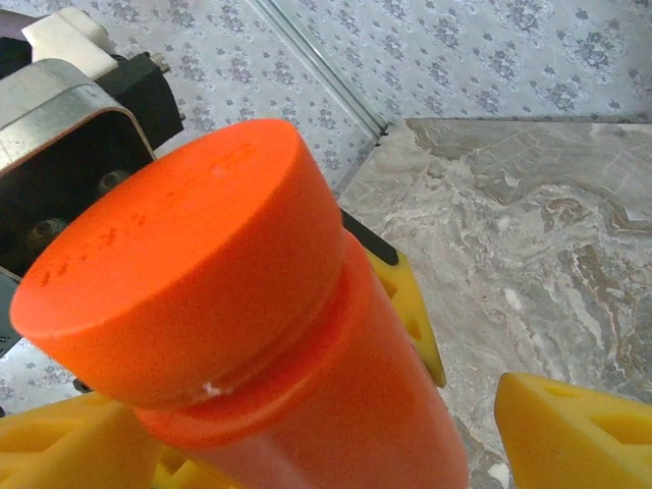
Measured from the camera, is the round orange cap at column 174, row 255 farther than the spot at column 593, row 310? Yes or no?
no
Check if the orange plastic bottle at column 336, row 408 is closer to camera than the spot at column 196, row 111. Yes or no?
yes
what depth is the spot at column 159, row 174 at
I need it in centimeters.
6.5 cm or so.
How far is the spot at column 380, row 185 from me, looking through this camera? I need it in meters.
I'd estimate 0.745 m.
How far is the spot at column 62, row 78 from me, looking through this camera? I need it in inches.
It's about 3.3 in away.
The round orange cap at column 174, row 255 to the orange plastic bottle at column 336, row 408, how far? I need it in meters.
That's roughly 0.031 m.
